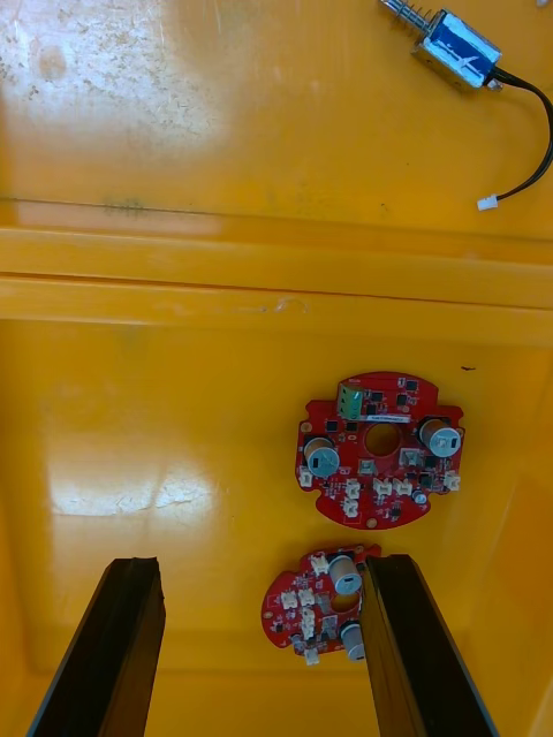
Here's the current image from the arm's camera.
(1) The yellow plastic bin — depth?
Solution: 9.2 in
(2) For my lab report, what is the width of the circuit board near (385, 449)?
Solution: 3.6 in
